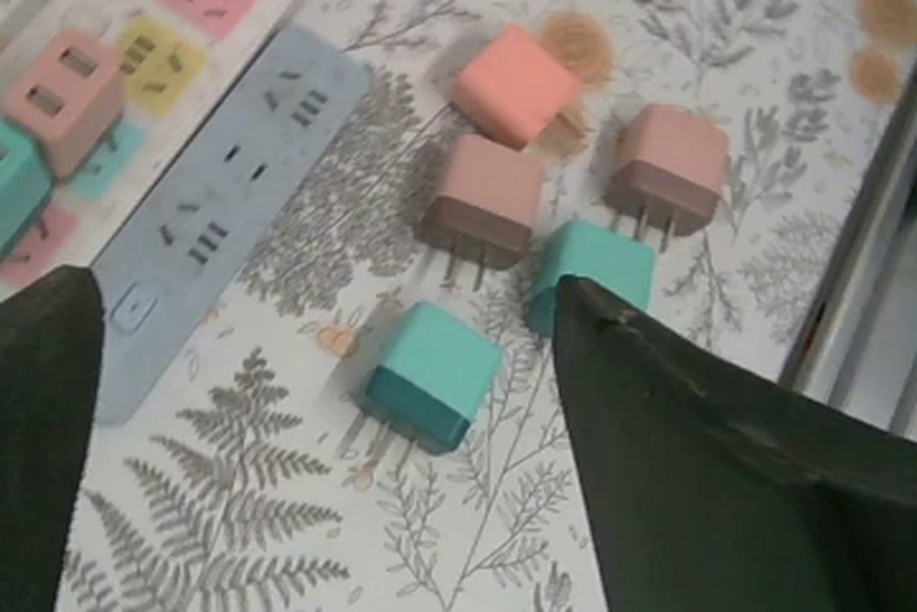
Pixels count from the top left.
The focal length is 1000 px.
Since the grey-blue plastic power strip seen at (204, 217) won't move, the teal cube plug seen at (430, 382) must go to the left in the image to meet it.
In this shot, the vertical image direction of the grey-blue plastic power strip seen at (204, 217) with respect to the teal cube plug seen at (430, 382) is up.
